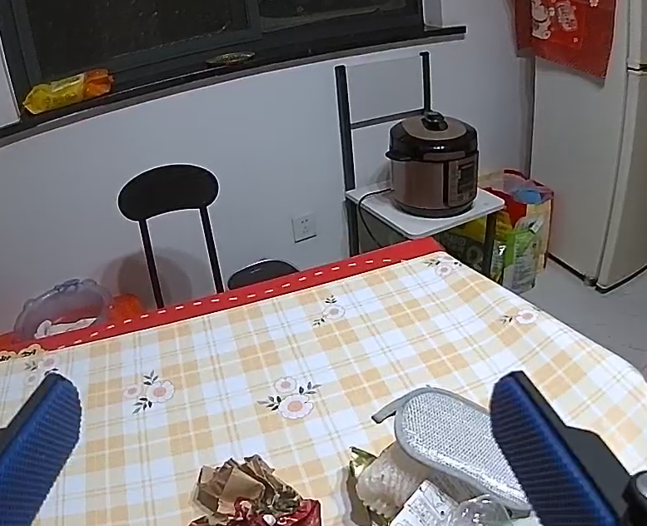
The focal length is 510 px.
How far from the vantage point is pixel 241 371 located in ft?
2.11

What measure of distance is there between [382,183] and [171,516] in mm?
1497

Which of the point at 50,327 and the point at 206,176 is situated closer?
the point at 206,176

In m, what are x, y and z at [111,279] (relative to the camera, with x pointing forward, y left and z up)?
(1.505, 0.655, -0.055)

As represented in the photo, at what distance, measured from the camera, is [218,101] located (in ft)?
4.69

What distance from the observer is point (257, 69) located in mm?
1441

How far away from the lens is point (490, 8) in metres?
1.71

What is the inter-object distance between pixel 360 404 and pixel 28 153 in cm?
115.8

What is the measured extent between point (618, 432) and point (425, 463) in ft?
0.80

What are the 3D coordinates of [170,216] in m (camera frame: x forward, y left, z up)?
(1.516, 0.466, 0.140)

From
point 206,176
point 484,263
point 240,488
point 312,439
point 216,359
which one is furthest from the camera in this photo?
point 484,263

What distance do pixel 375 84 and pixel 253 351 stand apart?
1.23 meters

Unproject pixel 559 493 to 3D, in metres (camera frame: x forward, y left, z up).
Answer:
(0.081, -0.044, -0.043)

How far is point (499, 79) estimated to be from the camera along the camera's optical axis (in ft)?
6.17

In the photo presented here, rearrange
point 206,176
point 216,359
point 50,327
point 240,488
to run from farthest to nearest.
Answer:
point 50,327, point 206,176, point 216,359, point 240,488

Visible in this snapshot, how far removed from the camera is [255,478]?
44.3 cm

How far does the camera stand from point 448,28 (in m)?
1.68

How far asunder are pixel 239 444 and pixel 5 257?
1.15 metres

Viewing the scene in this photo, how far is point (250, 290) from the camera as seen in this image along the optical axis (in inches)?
31.20

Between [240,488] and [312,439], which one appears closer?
[240,488]

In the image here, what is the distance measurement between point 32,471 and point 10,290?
5.058ft

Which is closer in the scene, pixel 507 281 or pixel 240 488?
pixel 240 488

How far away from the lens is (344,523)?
449 millimetres
